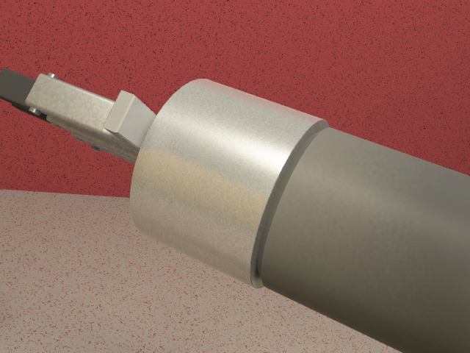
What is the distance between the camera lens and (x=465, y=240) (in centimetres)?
15.8

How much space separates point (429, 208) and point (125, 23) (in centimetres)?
239.1

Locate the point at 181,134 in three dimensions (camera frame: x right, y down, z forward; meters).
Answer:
(-0.018, -0.014, 0.189)

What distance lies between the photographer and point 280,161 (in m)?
0.178

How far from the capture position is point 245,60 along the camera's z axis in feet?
8.642

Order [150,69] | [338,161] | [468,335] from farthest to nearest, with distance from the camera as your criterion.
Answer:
1. [150,69]
2. [338,161]
3. [468,335]

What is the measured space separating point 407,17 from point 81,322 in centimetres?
207.0

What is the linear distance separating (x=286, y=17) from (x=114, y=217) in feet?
4.009

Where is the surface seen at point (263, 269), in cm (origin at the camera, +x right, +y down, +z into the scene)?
(0.9, 3.1, 18.6)

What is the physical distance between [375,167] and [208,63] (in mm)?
2474

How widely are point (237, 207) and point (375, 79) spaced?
2845mm

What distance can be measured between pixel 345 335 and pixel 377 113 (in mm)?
1277

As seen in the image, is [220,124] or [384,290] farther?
[220,124]

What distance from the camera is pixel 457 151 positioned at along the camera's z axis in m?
3.267

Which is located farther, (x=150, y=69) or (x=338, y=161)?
(x=150, y=69)

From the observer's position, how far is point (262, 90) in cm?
273.0

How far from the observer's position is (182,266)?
237.4 cm

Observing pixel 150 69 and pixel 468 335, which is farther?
pixel 150 69

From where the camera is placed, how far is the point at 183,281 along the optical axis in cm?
228.3

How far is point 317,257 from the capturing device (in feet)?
0.565

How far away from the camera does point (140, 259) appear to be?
2346mm

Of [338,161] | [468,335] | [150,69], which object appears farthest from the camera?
[150,69]

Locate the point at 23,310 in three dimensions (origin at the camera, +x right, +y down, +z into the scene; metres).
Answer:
(-0.724, 0.460, 1.920)
